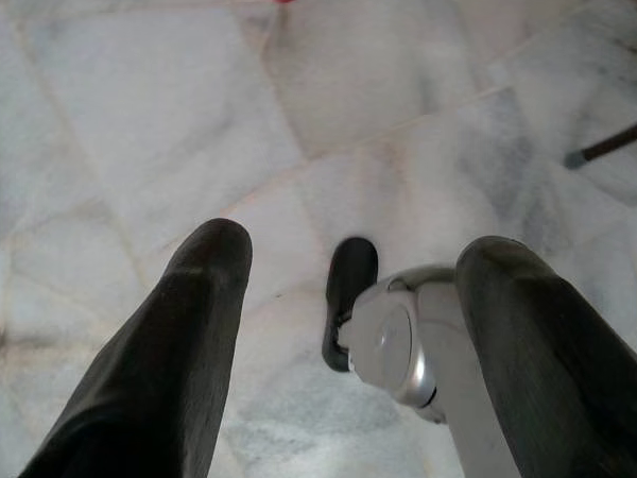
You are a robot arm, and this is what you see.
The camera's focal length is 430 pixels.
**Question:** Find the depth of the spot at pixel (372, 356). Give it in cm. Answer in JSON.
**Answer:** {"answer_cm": 33.8}

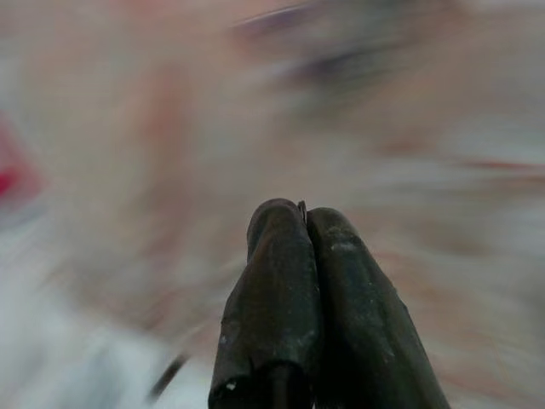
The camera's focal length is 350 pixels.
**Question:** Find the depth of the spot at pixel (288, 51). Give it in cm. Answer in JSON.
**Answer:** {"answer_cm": 16.8}

